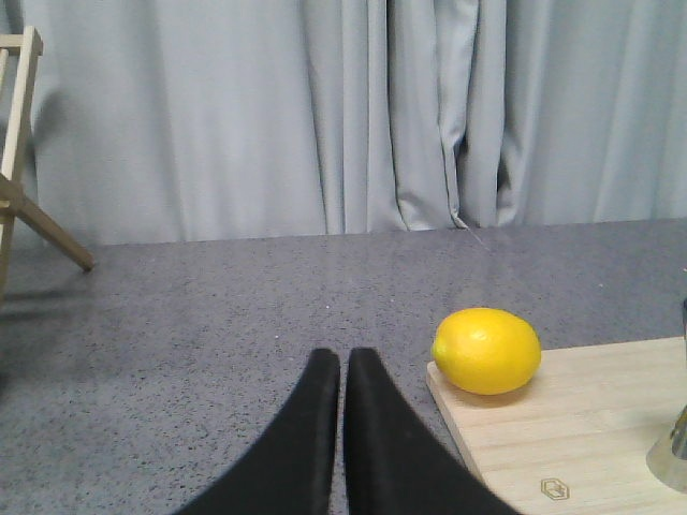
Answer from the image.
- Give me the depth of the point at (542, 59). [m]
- 0.694 m
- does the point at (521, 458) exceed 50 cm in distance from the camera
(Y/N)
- N
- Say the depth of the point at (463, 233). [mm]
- 765 mm
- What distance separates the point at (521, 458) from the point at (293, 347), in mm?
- 227 mm
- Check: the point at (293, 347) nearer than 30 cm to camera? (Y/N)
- N
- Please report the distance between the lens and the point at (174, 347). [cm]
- 50.3 cm
